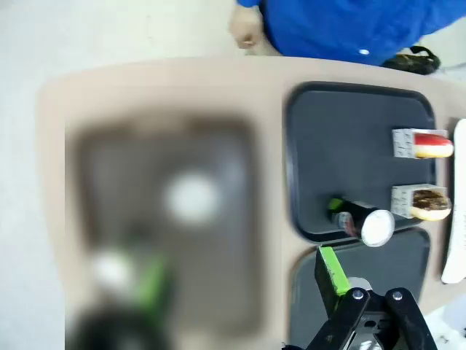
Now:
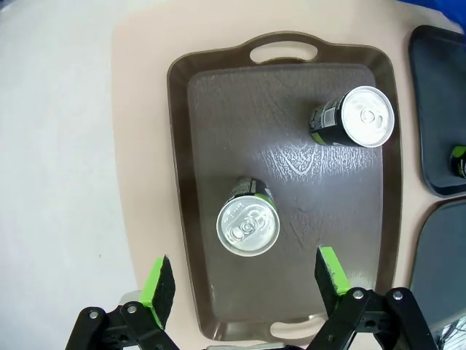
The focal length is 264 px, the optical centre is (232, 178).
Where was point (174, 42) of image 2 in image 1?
[78, 113]
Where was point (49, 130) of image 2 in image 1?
out of view
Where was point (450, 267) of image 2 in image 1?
hidden
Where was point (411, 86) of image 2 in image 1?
[284, 144]
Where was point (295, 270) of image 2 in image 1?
[177, 297]
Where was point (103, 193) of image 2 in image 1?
[34, 230]
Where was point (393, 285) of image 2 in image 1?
[271, 314]
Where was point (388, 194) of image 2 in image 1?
[254, 241]
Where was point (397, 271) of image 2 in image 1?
[274, 303]
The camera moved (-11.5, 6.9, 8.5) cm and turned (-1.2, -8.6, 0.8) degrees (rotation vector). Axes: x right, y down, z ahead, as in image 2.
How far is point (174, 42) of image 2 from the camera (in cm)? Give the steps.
Same point in image 1: (78, 113)
Lens distortion: too large to triangulate
Depth by eye ≈ 31.1 cm
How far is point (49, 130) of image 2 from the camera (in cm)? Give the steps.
Same point in image 1: out of view, so can't triangulate
Depth by eye ≈ 33.6 cm
